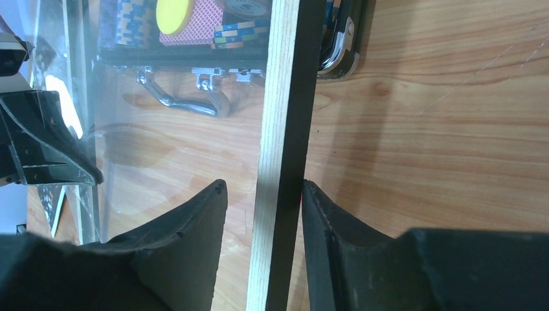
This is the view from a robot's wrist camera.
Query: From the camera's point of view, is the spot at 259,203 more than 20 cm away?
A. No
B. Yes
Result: A.
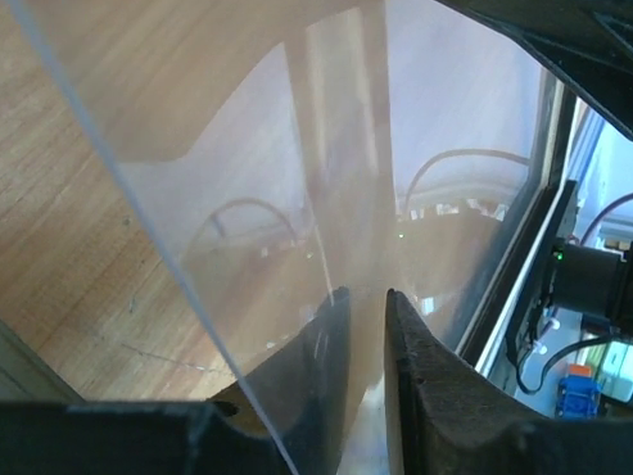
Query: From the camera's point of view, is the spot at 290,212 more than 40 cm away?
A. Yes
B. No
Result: B.
